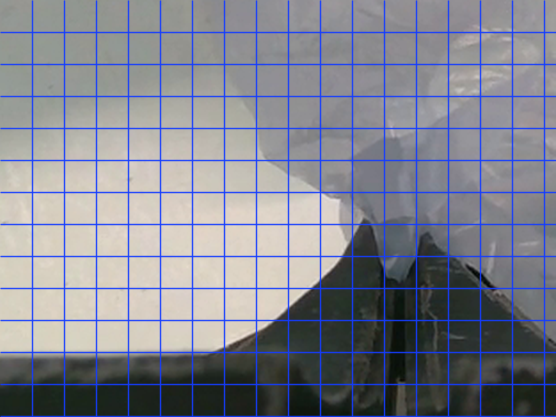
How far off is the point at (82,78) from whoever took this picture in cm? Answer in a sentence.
The distance from the camera to the point at (82,78) is 17.0 centimetres.
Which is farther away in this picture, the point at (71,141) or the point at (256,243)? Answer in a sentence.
When the point at (71,141) and the point at (256,243) are compared by camera distance, the farther is the point at (256,243).
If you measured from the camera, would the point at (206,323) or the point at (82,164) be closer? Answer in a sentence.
Between the point at (206,323) and the point at (82,164), the lens is nearest to the point at (82,164).
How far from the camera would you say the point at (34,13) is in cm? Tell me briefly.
The depth of the point at (34,13) is 16.0 centimetres.
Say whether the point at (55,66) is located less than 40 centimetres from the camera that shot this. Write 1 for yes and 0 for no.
1
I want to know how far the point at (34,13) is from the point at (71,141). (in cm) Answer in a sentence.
The straight-line distance between the point at (34,13) and the point at (71,141) is 2.9 centimetres.
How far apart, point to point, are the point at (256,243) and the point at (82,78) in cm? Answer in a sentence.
From the point at (256,243) to the point at (82,78) it is 6.8 centimetres.
